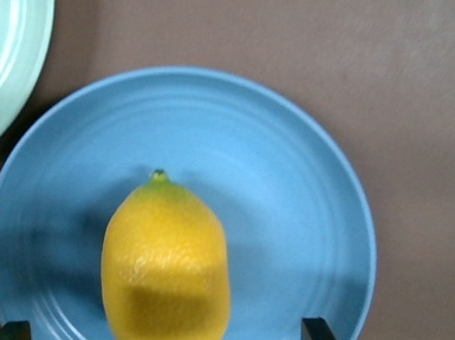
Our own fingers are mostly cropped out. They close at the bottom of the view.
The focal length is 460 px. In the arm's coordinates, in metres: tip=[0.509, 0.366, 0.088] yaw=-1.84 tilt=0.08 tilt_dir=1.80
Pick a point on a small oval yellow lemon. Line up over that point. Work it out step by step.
Small oval yellow lemon: pixel (166, 269)
Where the gripper would land: (176, 291)
Offset right in the image ≈ -0.004 m
Offset up in the image ≈ 0.009 m
Image right, in the arm's axes = (cos(yaw), sin(yaw)) = (cos(-1.84), sin(-1.84)) = (-0.266, -0.964)
Image up, in the arm's axes = (-sin(yaw), cos(yaw)) = (0.964, -0.266)
Move = offset right · image right + offset up · image up = -0.004 · (-0.266, -0.964) + 0.009 · (0.964, -0.266) = (0.010, 0.001) m
Target = tip + move = (0.509, 0.366) + (0.010, 0.001) = (0.519, 0.367) m
Distance to move = √(0.010² + 0.001²) = 0.010 m
Lined up already (within 0.02 m)? 0.010 < 0.02, so yes
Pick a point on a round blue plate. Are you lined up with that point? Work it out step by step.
Round blue plate: pixel (290, 181)
Where the gripper would land: (176, 291)
Offset right in the image ≈ 0.055 m
Offset up in the image ≈ 0.035 m
Image right, in the arm's axes = (cos(yaw), sin(yaw)) = (cos(-1.84), sin(-1.84)) = (-0.266, -0.964)
Image up, in the arm's axes = (-sin(yaw), cos(yaw)) = (0.964, -0.266)
Move = offset right · image right + offset up · image up = 0.055 · (-0.266, -0.964) + 0.035 · (0.964, -0.266) = (0.019, -0.062) m
Target = tip + move = (0.509, 0.366) + (0.019, -0.062) = (0.528, 0.304) m
Distance to move = √(0.019² + (-0.062)²) = 0.065 m
Lined up (within 0.02 m)? 0.065 ≥ 0.02, so no
